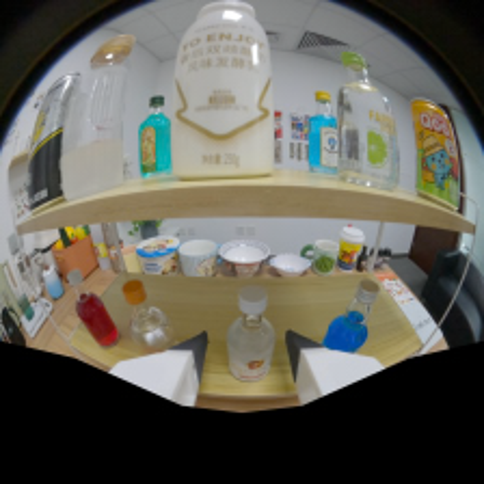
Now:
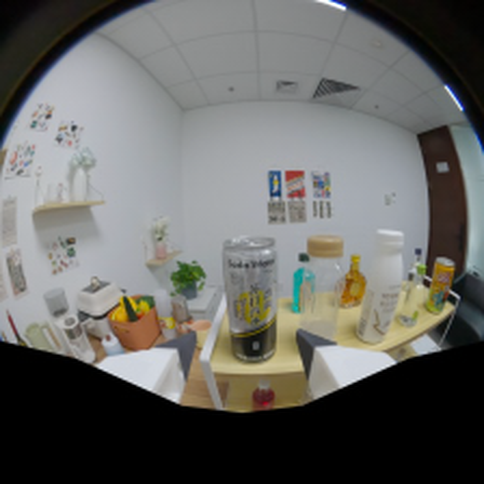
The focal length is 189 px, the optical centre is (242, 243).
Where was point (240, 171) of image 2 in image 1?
hidden
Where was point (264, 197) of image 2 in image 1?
hidden
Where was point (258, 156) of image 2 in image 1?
hidden
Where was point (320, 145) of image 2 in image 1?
[302, 90]
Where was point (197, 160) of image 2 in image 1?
[170, 103]
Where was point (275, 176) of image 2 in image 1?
hidden
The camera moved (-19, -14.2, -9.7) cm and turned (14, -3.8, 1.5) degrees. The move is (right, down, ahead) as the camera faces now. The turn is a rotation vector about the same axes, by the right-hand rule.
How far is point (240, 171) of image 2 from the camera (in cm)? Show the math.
Same point in image 1: hidden, so can't triangulate
Depth by eye ≈ 190.7 cm
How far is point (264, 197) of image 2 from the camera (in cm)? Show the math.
Same point in image 1: hidden, so can't triangulate
Depth by eye ≈ 193.4 cm
